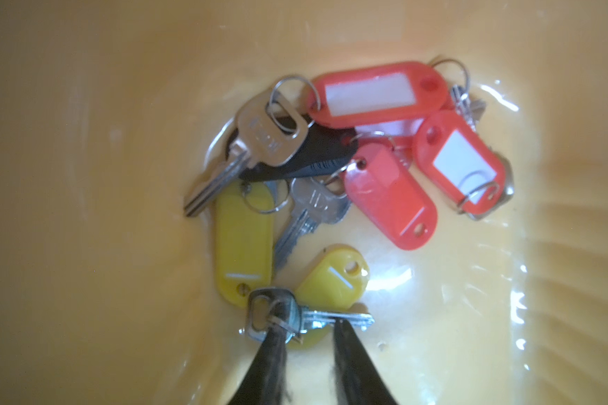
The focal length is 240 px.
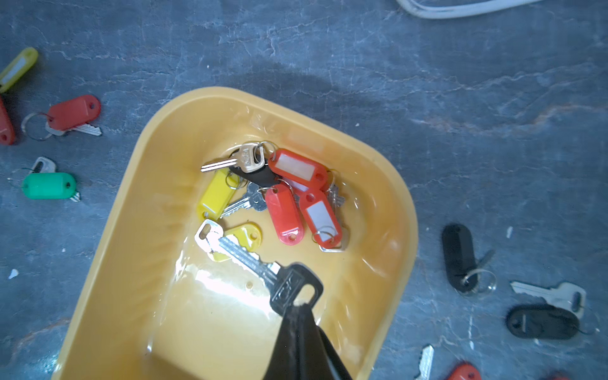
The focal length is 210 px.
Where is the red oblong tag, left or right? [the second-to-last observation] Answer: right
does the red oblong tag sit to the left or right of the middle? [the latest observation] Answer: left
